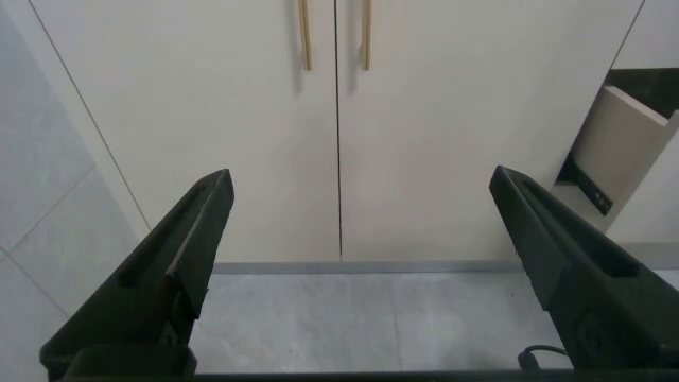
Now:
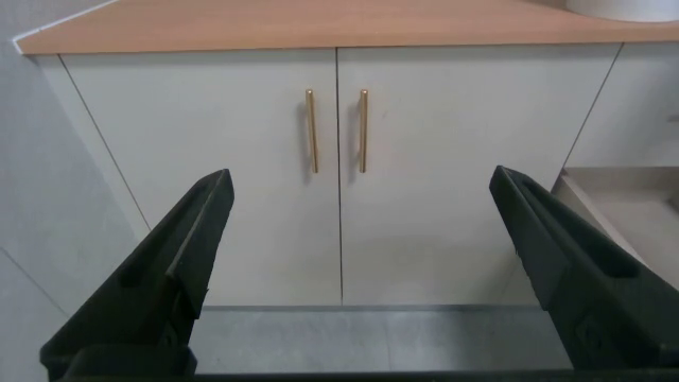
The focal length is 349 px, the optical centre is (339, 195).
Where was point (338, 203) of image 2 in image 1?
[337, 121]
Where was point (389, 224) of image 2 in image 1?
[397, 151]
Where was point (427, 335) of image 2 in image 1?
[437, 299]
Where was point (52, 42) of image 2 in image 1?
out of view
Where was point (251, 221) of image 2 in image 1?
[234, 147]
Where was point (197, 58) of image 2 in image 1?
out of view
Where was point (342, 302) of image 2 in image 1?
[341, 259]
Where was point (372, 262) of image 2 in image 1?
[376, 204]
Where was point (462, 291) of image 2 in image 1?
[478, 244]
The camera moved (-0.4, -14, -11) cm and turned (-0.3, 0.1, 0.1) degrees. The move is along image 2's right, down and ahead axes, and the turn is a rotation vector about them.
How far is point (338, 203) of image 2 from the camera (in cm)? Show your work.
Match in image 1: (337, 121)
Lens distortion: small
Without the rotation = (337, 121) rotated by (0.3, -0.1, -0.1) degrees = (336, 119)
Shift in y = 119 - 203 = -84 px
Pixels from centre = 119 - 195 = -76 px
Depth = (focal length × move down - pixels from centre × move ahead) / shift = (349 × (-14) - (-76) × (-11)) / (-84) = (-4886 - 836) / (-84) = -5722 / (-84) = 68.1 cm
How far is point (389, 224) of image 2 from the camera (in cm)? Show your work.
Match in image 1: (397, 151)
Lens distortion: small
Without the rotation = (397, 151) rotated by (0.3, -0.1, -0.1) degrees = (396, 149)
Shift in y = 149 - 224 = -75 px
Pixels from centre = 149 - 195 = -46 px
Depth = (focal length × move down - pixels from centre × move ahead) / shift = (349 × (-14) - (-46) × (-11)) / (-75) = (-4886 - 506) / (-75) = -5392 / (-75) = 71.9 cm
